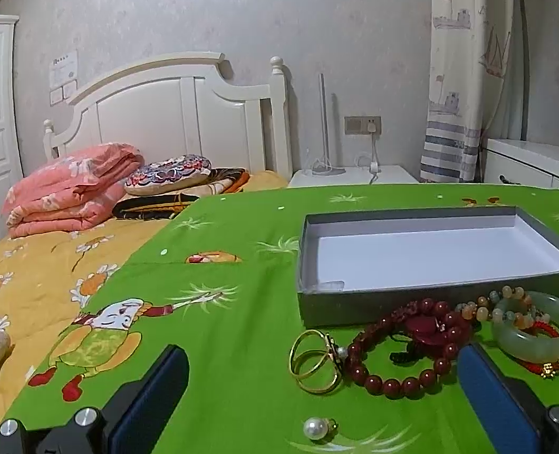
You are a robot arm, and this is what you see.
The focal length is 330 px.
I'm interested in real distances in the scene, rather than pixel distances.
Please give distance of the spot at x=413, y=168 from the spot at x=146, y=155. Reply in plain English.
Measured in 3D, the distance from the spot at x=413, y=168 to the spot at x=146, y=155 is 1.38 m.
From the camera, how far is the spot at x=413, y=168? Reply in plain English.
The distance between the camera and the spot at x=413, y=168 comes out to 1.50 m.
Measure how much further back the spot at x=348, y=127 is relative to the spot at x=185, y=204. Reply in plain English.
Relative to the camera, the spot at x=348, y=127 is deeper than the spot at x=185, y=204 by 0.37 m.
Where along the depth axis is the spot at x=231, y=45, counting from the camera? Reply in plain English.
From where the picture was taken, the spot at x=231, y=45 is about 1.41 m away.
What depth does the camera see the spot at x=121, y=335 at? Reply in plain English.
The camera sees the spot at x=121, y=335 at a depth of 0.26 m.
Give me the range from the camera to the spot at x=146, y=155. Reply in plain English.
Along the camera's viewing axis, the spot at x=146, y=155 is 1.62 m out.
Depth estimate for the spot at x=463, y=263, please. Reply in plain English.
The distance between the camera and the spot at x=463, y=263 comes out to 0.30 m.
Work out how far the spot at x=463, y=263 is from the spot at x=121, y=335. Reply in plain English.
The segment joining the spot at x=463, y=263 and the spot at x=121, y=335 has a length of 0.34 m.
